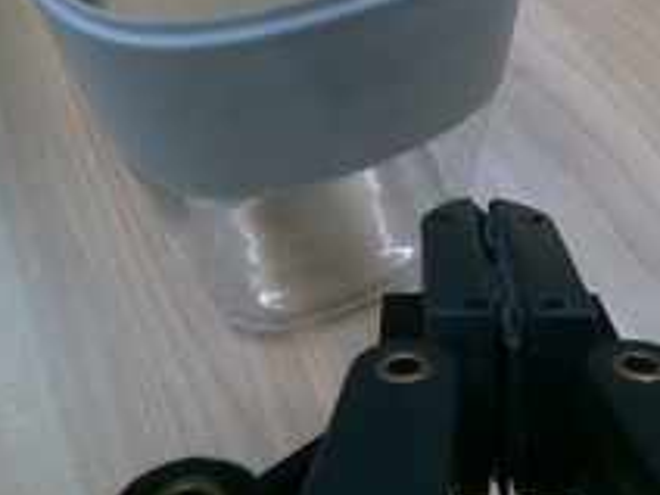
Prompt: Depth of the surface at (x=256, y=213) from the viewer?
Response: 0.181 m

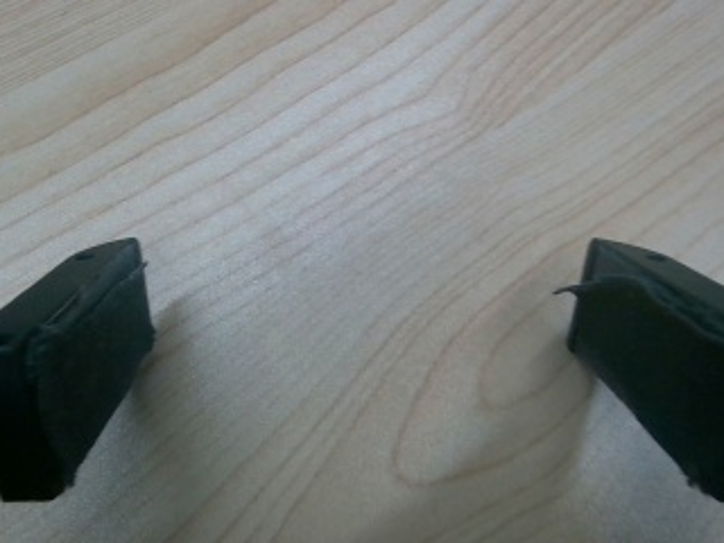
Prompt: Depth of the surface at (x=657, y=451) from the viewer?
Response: 0.096 m

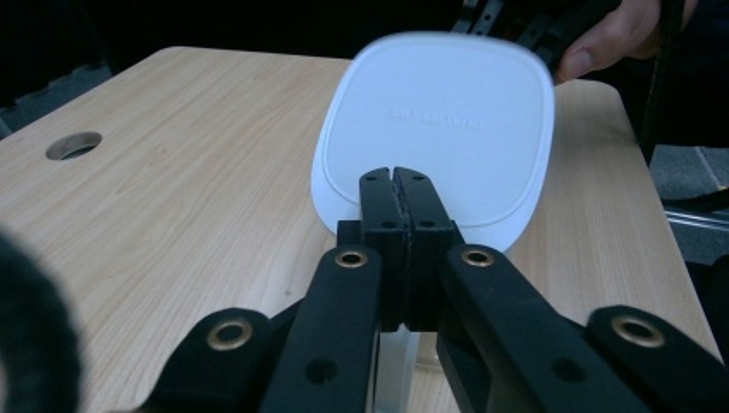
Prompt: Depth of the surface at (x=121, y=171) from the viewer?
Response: 0.332 m

